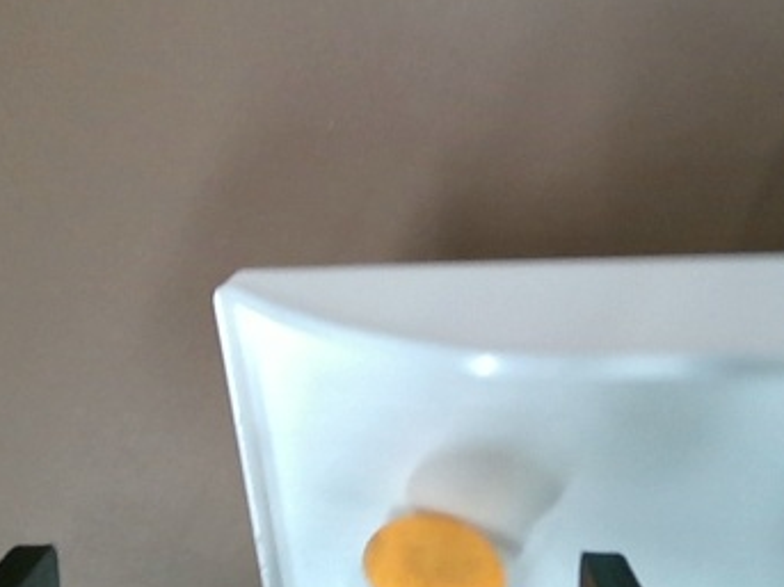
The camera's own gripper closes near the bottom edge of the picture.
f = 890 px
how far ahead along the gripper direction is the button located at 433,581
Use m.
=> approximately 0.069 metres
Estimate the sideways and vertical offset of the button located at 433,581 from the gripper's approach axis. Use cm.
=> 2.4 centimetres to the right; 3.7 centimetres down
